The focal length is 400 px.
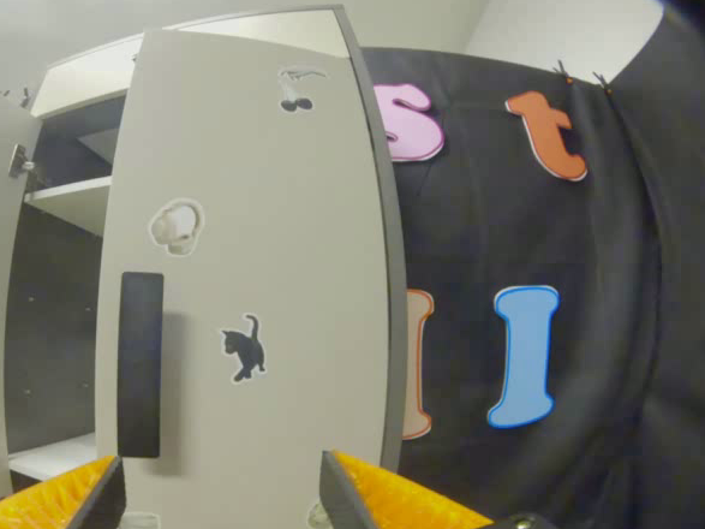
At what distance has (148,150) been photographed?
29.5 centimetres

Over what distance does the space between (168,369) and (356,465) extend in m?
0.205

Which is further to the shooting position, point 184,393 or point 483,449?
point 483,449

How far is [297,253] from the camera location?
0.340 metres

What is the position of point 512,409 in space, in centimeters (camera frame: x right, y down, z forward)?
(36.0, 31.7, 71.4)

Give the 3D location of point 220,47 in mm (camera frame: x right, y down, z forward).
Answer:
(-121, -283, 355)

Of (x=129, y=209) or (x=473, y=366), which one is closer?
(x=129, y=209)

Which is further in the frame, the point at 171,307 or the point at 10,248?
the point at 10,248

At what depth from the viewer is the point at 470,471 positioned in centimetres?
69.0

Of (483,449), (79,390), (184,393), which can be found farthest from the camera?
(483,449)

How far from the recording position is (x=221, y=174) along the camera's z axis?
323 millimetres

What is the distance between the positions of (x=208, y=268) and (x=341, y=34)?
0.431m

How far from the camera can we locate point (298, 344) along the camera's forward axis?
32.3 centimetres

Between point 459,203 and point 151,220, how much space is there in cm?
62.3

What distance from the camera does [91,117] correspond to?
1.548 ft

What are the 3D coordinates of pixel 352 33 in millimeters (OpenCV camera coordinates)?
(34, -376, 470)

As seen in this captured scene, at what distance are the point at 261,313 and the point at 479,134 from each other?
2.359 ft

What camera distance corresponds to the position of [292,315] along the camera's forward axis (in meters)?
0.326

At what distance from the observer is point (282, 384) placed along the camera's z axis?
0.310 metres

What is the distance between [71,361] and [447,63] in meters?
1.112

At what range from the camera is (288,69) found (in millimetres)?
388

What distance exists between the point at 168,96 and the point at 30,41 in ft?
5.497

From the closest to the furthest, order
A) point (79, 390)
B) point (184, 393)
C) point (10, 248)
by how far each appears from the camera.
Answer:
point (184, 393) → point (10, 248) → point (79, 390)
